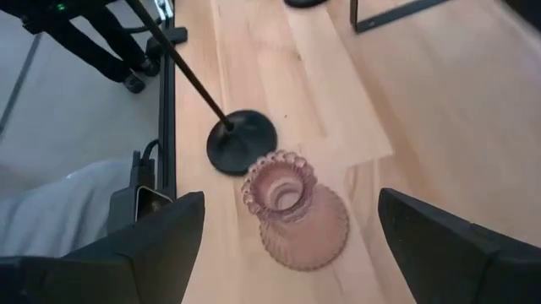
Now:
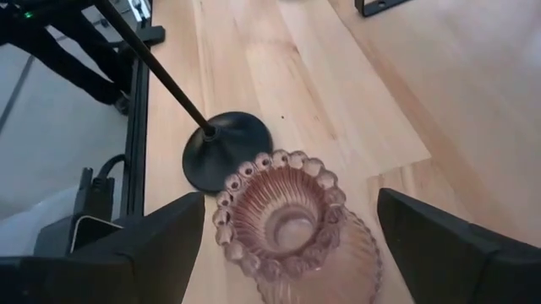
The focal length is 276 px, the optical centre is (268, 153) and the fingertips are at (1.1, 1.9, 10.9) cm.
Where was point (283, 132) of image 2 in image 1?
[286, 129]
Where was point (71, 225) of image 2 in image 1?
[134, 193]
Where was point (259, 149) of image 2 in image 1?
[267, 141]
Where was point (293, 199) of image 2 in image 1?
[288, 180]
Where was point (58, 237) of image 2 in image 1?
[127, 201]
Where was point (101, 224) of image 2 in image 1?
[152, 193]
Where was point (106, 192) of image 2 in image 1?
[150, 170]
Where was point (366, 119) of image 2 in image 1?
[350, 122]
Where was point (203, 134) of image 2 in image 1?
[224, 128]
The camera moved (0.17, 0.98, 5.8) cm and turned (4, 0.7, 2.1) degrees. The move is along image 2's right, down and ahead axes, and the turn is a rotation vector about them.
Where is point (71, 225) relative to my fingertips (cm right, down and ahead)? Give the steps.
Match in image 1: (134, 193)
Lens distortion: small
With the camera's turn undone = (134, 193) rotated by (-4, -0.7, -2.1) degrees = (130, 218)
Parallax in x = 130 - 71 = 59 px
Pixels from centre = 130 - 268 = -138 px
Depth = (focal length * move right - pixels from centre * move ahead) / parallax = (276 * 0.17 - (-138) * 5.8) / 59 = (46.92 - (-800.4)) / 59 = 847.32 / 59 = 14.4 cm
Right of the camera = (x - centre x) * depth / focal length = (71 - 268) * 14.4 / 276 = -10.3 cm
Down from the camera = (y - centre y) * depth / focal length = (225 - 153) * 14.4 / 276 = 3.8 cm
Offset = (right, down, depth) - fingertips = (-10.3, 3.8, 14.4) - (1.1, 1.9, 10.9) = (-11.4, 1.9, 3.5) cm
Would the fingertips close on that exact spot? no
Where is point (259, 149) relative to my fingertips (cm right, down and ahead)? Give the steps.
Match in image 1: (267, 141)
Lens distortion: small, but the parallax is too slight for a reliable depth
Depth ≈ 19.0 cm
Right of the camera = (x - centre x) * depth / focal length = (259 - 268) * 19.0 / 276 = -0.6 cm
Down from the camera = (y - centre y) * depth / focal length = (149 - 153) * 19.0 / 276 = -0.3 cm
Offset = (right, down, depth) - fingertips = (-0.6, -0.3, 19.0) - (1.1, 1.9, 10.9) = (-1.7, -2.2, 8.1) cm
Would the fingertips close on that exact spot? no
